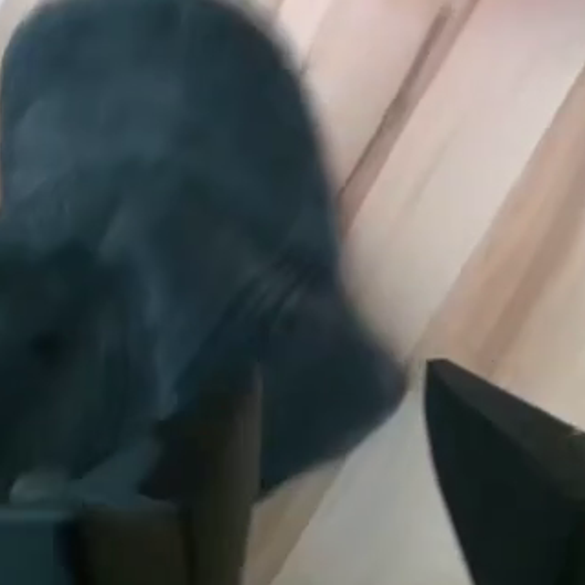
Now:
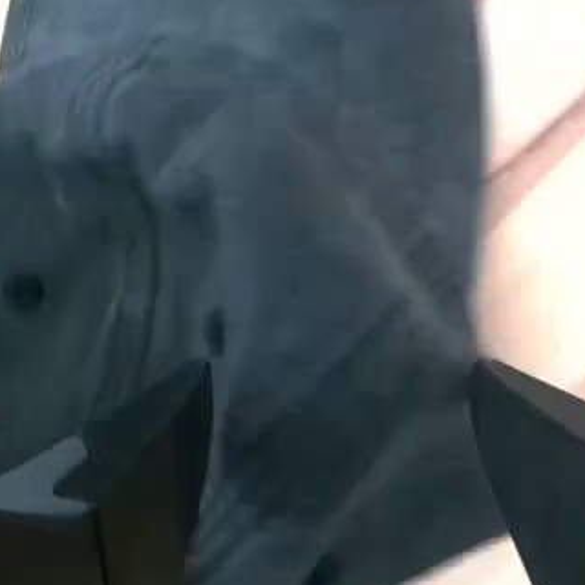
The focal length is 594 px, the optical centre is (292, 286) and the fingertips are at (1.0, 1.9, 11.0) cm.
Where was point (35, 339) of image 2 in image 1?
[59, 378]
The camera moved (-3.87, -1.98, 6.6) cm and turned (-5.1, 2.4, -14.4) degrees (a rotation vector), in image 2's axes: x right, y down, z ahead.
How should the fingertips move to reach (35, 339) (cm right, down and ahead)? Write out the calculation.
In image 1: (59, 378)
Lens distortion: small
Without the rotation = (59, 378) rotated by (5.1, -2.4, 14.4) degrees = (22, 262)
Disparity in y = 262 - 339 = -77 px
Pixels from centre = 262 - 286 = -24 px
Depth = (focal length * move down - pixels from centre * move ahead) / disparity = (594 * (-1.98) - (-24) * 6.6) / (-77) = (-1176.12 - (-158.4)) / (-77) = -1017.72 / (-77) = 13.2 cm
Right of the camera = (x - centre x) * depth / focal length = (35 - 292) * 13.2 / 594 = -5.7 cm
Down from the camera = (y - centre y) * depth / focal length = (339 - 286) * 13.2 / 594 = 1.2 cm
Offset = (right, down, depth) - fingertips = (-5.7, 1.2, 13.2) - (1.0, 1.9, 11.0) = (-6.7, -0.7, 2.2) cm
Between the fingers? no
